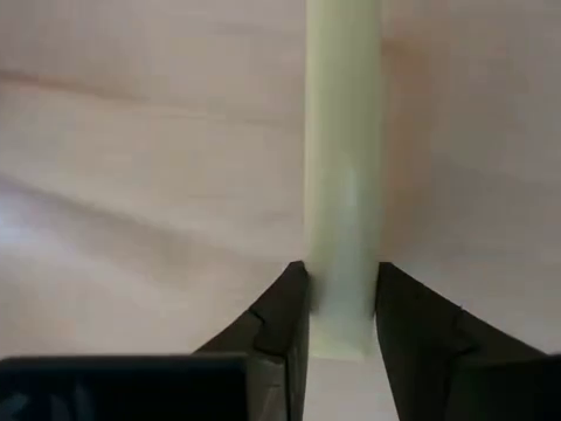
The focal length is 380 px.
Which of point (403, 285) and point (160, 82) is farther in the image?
point (160, 82)

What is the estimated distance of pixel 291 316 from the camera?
0.072 meters

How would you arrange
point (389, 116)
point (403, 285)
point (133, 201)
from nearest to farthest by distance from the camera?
point (403, 285) → point (389, 116) → point (133, 201)

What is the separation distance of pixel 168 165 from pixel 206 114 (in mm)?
27

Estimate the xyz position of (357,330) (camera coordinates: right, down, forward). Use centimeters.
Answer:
(2.0, 3.1, 9.7)

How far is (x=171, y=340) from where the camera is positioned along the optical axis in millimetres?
183

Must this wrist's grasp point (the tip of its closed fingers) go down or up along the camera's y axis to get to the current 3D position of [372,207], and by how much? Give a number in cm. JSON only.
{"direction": "up", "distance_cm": 2.0}

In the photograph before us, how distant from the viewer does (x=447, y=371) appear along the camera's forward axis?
58 mm

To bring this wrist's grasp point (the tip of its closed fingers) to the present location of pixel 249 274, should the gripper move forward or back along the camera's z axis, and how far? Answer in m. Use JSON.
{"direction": "forward", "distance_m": 0.039}

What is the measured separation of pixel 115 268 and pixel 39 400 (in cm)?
15.1

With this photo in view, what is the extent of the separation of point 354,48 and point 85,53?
10.2cm

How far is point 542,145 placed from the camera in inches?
3.64

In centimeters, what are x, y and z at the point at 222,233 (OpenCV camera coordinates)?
(-2.2, 0.9, 14.4)

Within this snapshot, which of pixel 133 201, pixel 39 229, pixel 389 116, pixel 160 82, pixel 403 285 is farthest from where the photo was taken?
pixel 39 229

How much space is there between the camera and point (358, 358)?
0.099 metres

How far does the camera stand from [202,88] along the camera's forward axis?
124mm

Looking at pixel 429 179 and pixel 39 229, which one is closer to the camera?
pixel 429 179

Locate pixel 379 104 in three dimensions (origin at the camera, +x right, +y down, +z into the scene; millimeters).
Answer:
(24, -26, 91)

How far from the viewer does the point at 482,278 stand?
11.2cm

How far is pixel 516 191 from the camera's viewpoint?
99 millimetres

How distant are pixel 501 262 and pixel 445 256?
1.6cm

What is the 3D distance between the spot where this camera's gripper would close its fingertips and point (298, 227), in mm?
28

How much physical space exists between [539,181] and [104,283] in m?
0.182

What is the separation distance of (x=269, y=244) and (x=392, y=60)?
0.073 m

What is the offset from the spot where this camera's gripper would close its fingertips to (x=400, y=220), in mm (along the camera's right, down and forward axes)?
(20, -16, 7)

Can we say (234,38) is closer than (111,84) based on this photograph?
Yes

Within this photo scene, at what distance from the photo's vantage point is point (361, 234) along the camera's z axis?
0.304 ft
